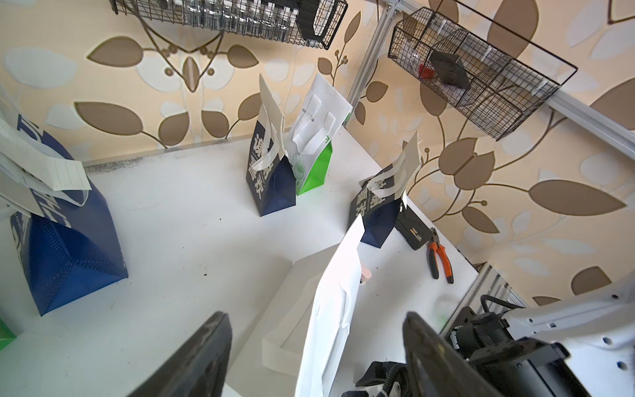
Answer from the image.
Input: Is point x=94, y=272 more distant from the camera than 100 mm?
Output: yes
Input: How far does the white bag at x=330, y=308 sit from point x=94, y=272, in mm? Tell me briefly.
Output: Looks like 364 mm.
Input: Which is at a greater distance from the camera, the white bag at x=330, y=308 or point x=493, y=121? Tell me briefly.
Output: It's point x=493, y=121.
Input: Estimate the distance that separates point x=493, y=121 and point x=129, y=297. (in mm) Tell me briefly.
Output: Straight line: 834 mm.
